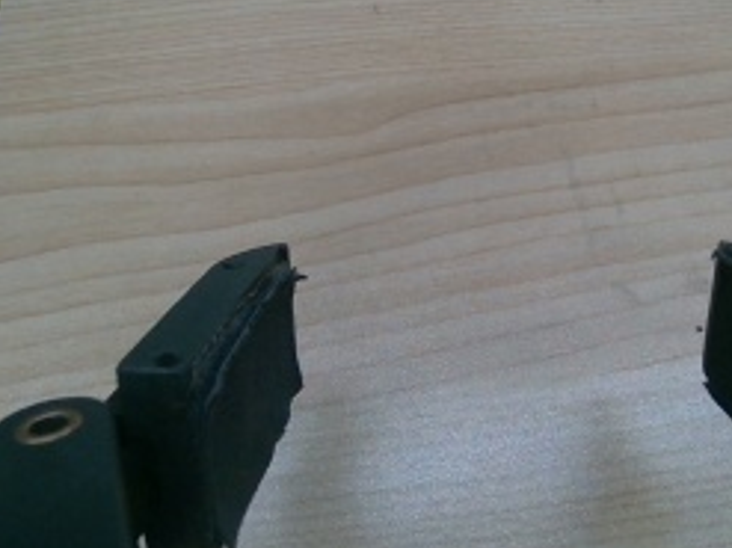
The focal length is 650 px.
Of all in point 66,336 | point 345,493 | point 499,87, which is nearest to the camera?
point 345,493

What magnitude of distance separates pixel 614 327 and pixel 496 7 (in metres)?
0.103

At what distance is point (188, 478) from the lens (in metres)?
0.069

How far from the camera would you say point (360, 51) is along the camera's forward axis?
0.177m

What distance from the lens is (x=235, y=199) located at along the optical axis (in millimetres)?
156

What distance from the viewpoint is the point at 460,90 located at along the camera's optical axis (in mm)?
168

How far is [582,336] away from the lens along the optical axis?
5.21 inches

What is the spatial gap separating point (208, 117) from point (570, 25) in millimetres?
103

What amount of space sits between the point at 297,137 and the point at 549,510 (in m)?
0.104

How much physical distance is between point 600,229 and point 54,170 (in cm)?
13.2

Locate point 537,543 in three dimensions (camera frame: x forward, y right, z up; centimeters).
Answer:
(11.5, 3.1, -4.9)

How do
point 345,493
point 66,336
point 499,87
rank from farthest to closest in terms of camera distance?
1. point 499,87
2. point 66,336
3. point 345,493

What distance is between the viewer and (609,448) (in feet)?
0.398

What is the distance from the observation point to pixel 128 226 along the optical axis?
15.5 cm

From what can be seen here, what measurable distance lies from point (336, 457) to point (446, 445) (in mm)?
21

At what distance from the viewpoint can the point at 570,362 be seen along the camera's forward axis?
0.426ft

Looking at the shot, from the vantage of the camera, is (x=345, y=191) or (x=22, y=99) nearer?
(x=345, y=191)

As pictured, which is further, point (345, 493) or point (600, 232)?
point (600, 232)

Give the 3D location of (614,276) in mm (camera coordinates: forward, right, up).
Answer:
(138, 55, -1)

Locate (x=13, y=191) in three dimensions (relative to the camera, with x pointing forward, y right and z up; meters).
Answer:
(0.162, -0.084, 0.020)

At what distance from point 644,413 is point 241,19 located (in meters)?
0.150

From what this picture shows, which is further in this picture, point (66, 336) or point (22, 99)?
point (22, 99)

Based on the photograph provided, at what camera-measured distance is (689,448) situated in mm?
120
